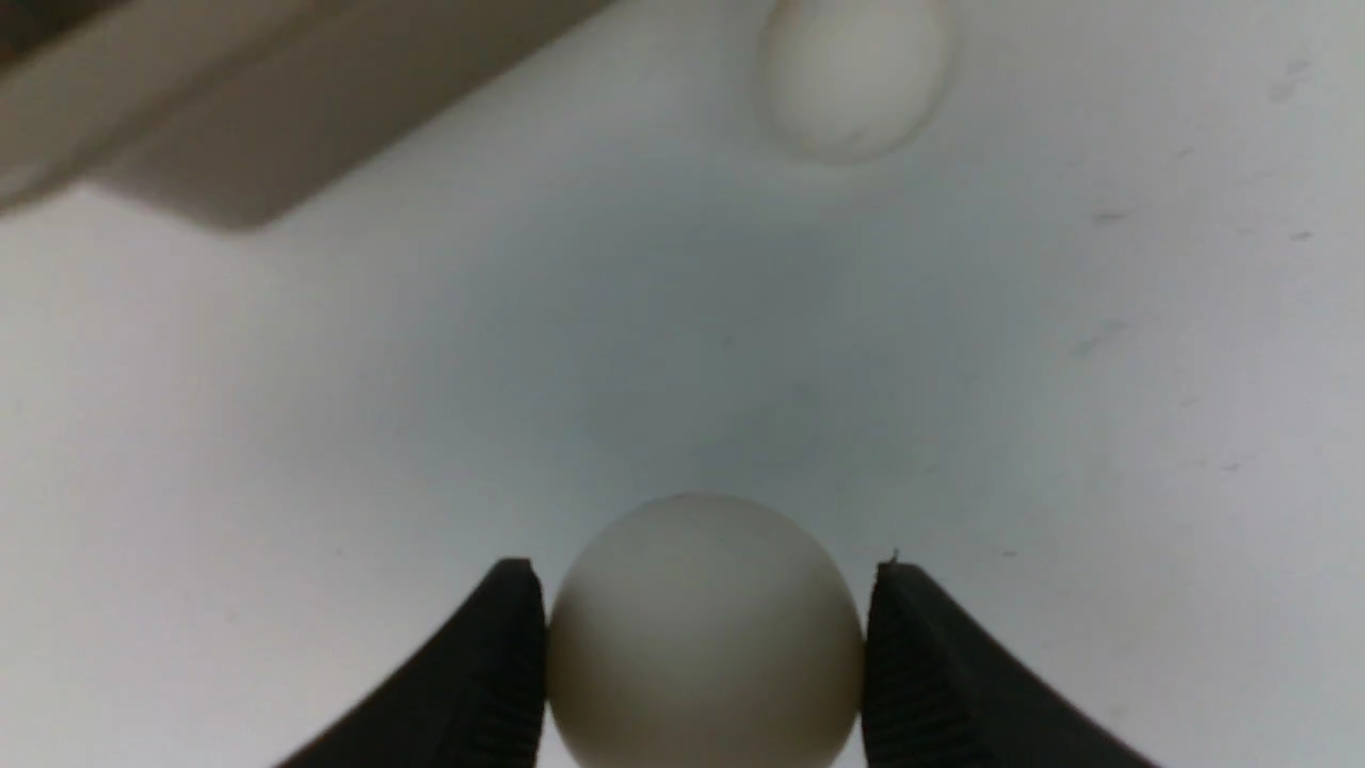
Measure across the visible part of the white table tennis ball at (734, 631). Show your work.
True size ≈ 3.6 cm
Endpoints: (549, 631), (861, 631)
Apparent size = 861 - 549 = 312 px
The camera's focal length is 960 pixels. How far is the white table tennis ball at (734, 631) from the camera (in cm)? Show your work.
Depth = focal length × true size / apparent size = 960 × 3.6 / 312 = 11.1 cm
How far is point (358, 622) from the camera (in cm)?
20.3
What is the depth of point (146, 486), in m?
0.207
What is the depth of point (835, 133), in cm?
20.2
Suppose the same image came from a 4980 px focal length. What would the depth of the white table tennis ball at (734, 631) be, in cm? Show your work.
Depth = focal length × true size / apparent size = 4980 × 3.6 / 312 = 57.5 cm
